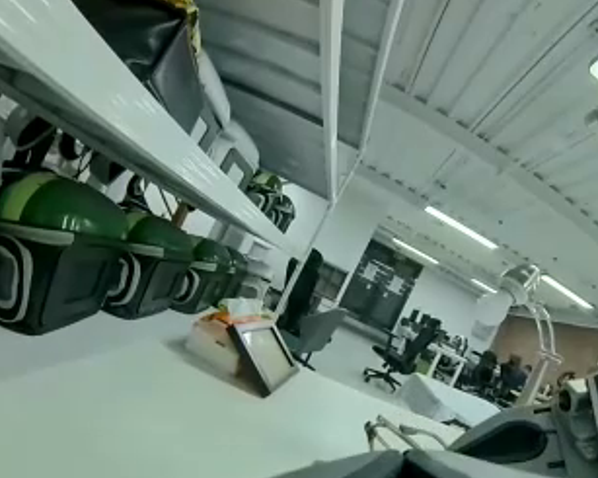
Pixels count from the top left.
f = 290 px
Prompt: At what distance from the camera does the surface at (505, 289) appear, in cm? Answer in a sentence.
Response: Relative to the camera, the surface at (505, 289) sits at a depth of 35.4 centimetres.

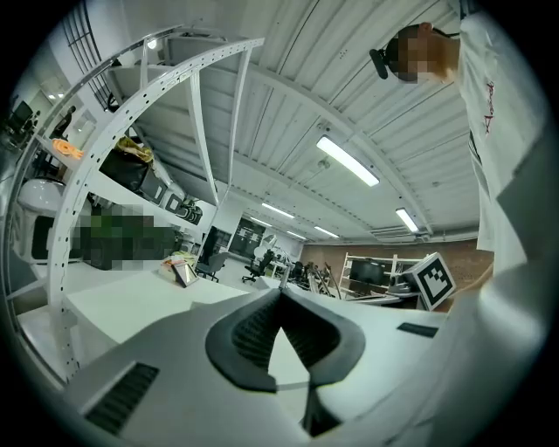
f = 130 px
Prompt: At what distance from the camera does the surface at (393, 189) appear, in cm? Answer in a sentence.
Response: Relative to the camera, the surface at (393, 189) sits at a depth of 212.5 centimetres.

